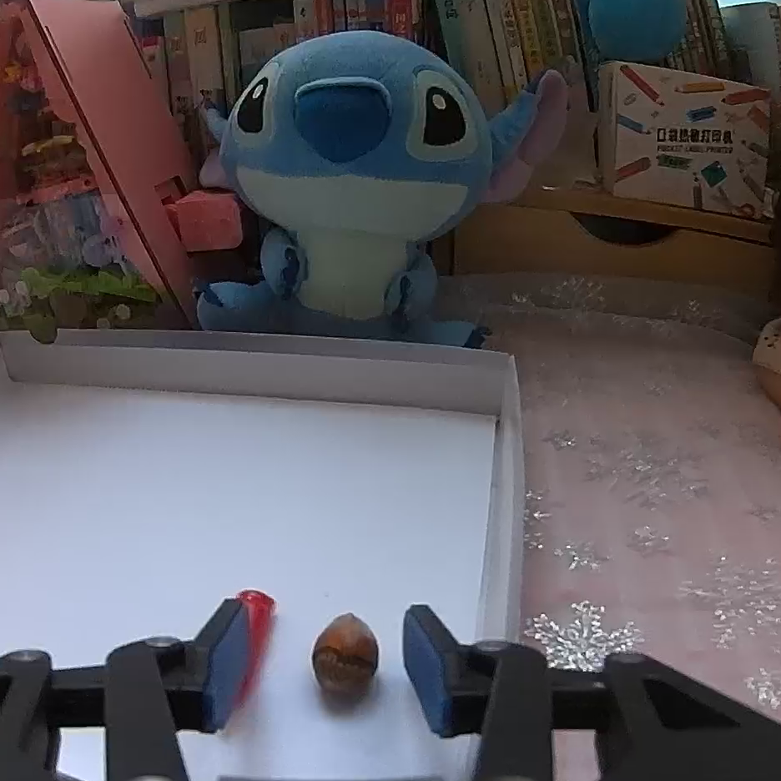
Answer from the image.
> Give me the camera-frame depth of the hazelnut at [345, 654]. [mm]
Looking through the camera, the hazelnut at [345, 654] is about 168 millimeters away.
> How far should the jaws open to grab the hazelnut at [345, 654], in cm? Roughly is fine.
A gripper closing on the hazelnut at [345, 654] needs an opening of about 2 centimeters.
